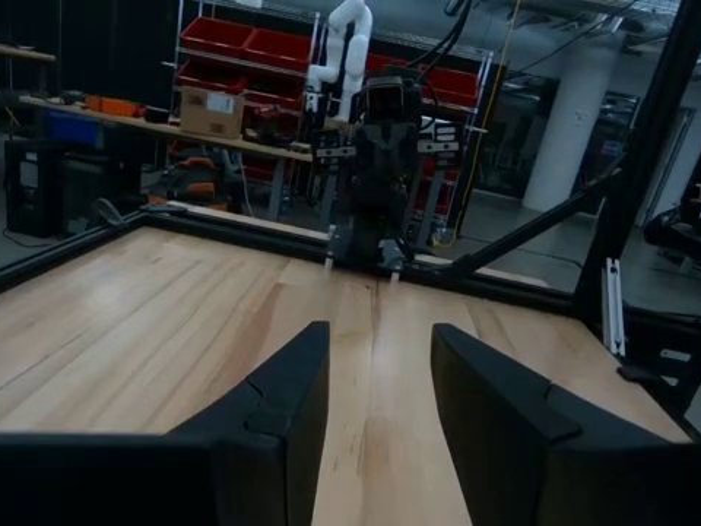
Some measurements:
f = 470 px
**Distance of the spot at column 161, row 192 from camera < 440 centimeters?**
Yes.

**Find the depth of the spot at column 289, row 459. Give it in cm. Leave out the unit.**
6.2

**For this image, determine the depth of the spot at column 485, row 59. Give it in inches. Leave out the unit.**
156.4

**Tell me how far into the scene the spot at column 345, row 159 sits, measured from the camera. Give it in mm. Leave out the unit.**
597

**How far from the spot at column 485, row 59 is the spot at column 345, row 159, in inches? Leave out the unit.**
153.3

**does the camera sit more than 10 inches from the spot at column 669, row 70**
Yes.

